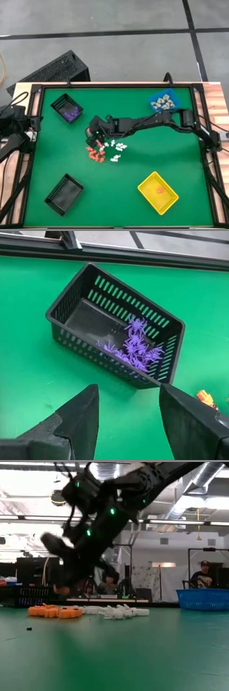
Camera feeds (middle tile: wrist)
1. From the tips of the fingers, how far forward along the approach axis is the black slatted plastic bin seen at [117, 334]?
20.7 centimetres
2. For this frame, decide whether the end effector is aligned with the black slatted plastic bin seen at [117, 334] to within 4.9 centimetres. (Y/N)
Y
